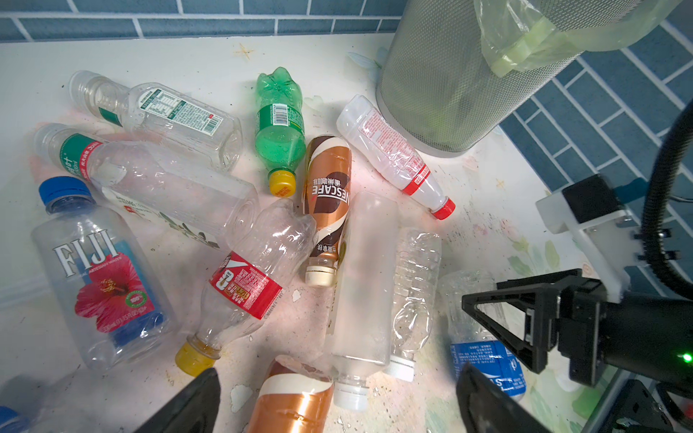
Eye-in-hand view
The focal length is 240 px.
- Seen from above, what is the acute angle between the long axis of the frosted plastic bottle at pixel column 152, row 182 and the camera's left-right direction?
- 20°
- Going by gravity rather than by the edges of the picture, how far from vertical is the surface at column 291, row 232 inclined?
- 87°
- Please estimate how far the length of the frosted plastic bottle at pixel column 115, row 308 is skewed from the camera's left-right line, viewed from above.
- 53°
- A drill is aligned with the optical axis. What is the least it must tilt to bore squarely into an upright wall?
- 56°
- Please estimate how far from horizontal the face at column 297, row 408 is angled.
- 13°
